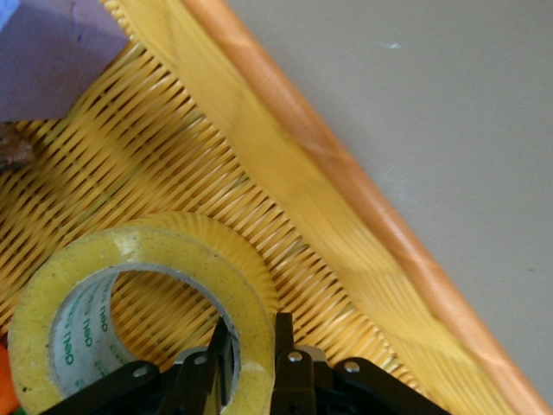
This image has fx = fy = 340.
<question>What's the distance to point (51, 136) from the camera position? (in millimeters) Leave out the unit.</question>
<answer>180</answer>
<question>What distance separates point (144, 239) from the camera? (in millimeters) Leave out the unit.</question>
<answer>127</answer>
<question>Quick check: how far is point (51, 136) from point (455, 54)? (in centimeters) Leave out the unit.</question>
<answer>21.9</answer>
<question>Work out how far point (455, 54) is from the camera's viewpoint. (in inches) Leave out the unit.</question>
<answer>6.7</answer>
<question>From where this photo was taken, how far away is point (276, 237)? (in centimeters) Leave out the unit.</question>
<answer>18.0</answer>
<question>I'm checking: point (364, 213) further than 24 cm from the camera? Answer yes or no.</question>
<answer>no</answer>
